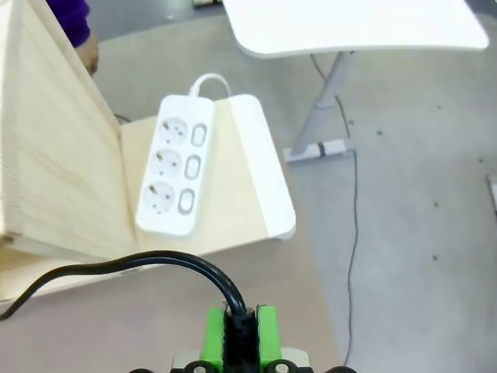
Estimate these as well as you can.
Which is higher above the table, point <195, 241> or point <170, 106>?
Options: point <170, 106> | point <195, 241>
point <170, 106>
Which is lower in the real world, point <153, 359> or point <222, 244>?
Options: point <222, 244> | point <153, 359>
point <153, 359>
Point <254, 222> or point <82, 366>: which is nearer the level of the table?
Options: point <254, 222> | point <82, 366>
point <82, 366>
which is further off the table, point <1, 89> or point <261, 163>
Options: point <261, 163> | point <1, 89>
point <1, 89>
